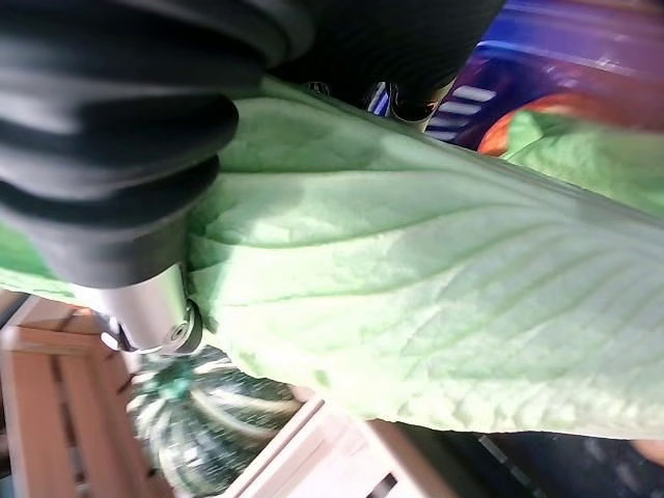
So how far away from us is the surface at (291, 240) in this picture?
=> 81 mm
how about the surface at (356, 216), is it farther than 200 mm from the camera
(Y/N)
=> N
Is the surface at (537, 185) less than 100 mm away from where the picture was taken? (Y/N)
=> Y
